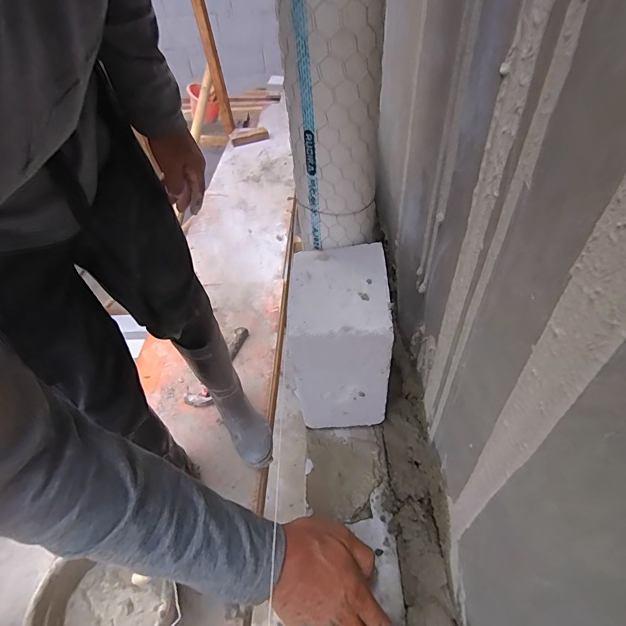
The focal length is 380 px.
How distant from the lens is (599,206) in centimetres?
13.9

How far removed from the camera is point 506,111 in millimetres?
210

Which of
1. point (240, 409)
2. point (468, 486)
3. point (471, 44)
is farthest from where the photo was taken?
point (240, 409)

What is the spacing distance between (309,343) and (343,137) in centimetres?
19.2

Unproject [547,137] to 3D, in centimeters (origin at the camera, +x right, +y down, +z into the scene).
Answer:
(10.5, -7.9, 17.2)

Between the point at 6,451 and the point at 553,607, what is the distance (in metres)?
0.307

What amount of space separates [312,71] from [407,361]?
13.66 inches

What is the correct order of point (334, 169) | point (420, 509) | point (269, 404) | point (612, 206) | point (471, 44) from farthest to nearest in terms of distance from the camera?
point (269, 404)
point (420, 509)
point (334, 169)
point (471, 44)
point (612, 206)

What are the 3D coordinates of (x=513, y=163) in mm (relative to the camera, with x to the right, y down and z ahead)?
(107, -80, 205)

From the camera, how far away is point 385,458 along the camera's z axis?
0.471 meters

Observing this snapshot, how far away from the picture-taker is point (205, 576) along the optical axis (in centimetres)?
30.5

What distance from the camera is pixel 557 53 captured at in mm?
163

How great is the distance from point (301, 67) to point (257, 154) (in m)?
2.046

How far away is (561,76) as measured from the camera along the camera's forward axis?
161 mm

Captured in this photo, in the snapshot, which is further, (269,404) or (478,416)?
(269,404)

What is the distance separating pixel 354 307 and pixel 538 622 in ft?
0.817

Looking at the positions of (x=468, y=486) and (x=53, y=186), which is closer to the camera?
(x=468, y=486)

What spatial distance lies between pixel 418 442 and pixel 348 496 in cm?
10.2

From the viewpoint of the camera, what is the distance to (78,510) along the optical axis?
25.2cm

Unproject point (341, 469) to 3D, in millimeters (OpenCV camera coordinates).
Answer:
(35, 188, 461)

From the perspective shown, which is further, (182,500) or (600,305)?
(182,500)

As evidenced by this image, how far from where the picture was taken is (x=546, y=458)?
18.4 cm

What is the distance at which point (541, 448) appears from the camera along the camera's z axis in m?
0.188
